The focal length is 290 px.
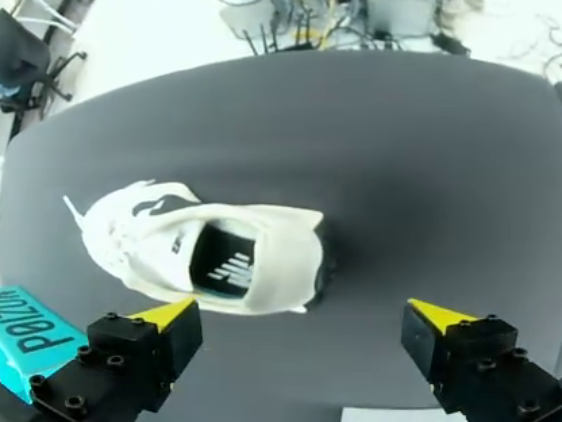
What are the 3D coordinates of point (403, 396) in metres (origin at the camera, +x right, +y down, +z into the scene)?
(0.115, 0.186, 0.219)

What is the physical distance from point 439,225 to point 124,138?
0.389 m

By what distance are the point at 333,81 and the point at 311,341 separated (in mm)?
255

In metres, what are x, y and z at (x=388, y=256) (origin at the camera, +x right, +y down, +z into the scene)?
(0.093, 0.041, 0.236)

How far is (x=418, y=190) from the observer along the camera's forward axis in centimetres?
23.2

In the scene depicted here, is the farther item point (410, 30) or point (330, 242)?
point (410, 30)

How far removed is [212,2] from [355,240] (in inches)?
64.63

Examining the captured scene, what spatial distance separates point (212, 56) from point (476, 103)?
4.217 feet

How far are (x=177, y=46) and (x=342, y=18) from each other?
92.1 centimetres

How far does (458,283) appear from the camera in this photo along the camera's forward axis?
21.5cm

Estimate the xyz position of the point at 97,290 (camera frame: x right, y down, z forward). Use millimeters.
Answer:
(-268, 116, 342)

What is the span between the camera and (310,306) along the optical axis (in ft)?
0.830

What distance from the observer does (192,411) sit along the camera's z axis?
0.940 feet

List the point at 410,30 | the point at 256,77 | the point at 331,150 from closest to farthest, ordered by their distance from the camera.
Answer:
the point at 331,150 → the point at 256,77 → the point at 410,30

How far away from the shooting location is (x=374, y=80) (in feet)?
0.816

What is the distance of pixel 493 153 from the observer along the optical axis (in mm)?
211

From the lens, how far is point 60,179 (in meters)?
0.392

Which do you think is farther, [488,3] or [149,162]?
[488,3]

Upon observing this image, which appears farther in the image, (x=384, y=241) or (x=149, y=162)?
(x=149, y=162)

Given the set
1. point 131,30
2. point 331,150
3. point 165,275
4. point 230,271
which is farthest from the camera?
point 131,30

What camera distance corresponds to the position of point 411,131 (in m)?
0.236

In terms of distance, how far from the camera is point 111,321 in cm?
7.8

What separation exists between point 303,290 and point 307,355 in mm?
106
